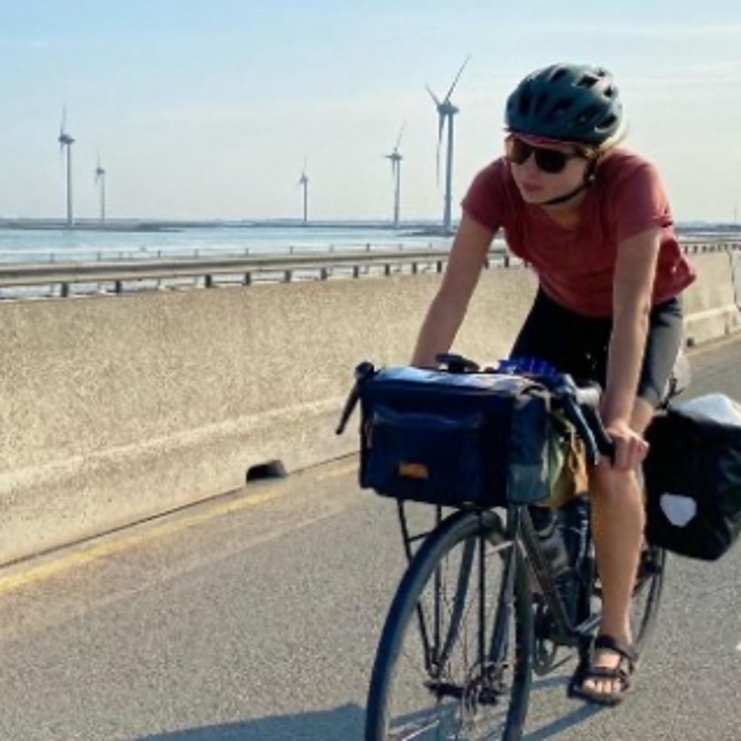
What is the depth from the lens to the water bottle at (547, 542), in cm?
354.3
